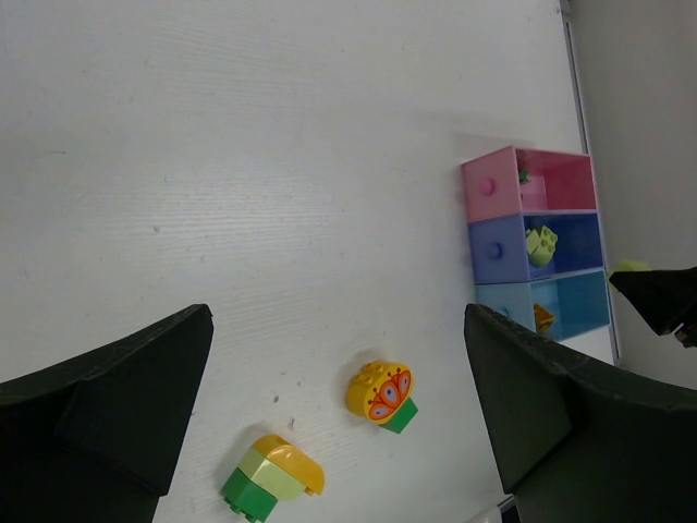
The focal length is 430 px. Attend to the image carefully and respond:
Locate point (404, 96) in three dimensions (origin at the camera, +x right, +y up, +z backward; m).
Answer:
(0.060, 0.193, -0.479)

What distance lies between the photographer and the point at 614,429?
0.065 metres

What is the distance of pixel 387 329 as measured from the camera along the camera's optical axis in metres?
0.442

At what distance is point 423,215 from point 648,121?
1.526 ft

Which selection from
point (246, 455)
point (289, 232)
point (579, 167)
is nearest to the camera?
point (246, 455)

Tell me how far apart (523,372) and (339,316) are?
0.318 m

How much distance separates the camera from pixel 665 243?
0.670 m

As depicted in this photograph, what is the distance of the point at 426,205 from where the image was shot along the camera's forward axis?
1.587 feet

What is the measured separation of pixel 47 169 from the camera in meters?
0.295

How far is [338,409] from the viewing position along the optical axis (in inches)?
15.93

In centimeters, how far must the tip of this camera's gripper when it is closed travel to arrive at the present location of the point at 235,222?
24.1

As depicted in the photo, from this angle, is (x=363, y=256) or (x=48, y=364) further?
(x=363, y=256)

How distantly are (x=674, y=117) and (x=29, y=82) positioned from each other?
800 millimetres

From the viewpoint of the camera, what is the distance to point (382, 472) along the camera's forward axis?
0.426 meters

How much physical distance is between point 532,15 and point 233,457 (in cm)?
70.4

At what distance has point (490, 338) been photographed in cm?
12.3

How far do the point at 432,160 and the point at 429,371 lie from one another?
24.0cm

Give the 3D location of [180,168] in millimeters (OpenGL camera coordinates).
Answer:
(-139, 80, -343)

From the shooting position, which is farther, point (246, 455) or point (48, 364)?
point (246, 455)

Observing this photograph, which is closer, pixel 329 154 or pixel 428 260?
pixel 329 154

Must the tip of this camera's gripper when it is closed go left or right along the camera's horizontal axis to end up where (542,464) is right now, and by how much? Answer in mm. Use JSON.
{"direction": "right", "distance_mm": 47}

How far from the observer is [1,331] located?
0.275 meters

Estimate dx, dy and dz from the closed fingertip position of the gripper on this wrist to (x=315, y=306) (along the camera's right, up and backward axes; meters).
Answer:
(-0.028, -0.020, -0.250)

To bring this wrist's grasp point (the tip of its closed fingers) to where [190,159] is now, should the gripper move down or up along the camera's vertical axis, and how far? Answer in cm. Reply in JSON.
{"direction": "up", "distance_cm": 10.5}

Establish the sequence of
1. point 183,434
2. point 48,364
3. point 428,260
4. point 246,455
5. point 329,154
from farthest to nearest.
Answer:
1. point 428,260
2. point 329,154
3. point 246,455
4. point 48,364
5. point 183,434

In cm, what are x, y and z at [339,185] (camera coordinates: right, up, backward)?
(-1.2, 8.1, -42.3)

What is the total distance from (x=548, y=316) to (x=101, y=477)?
0.538m
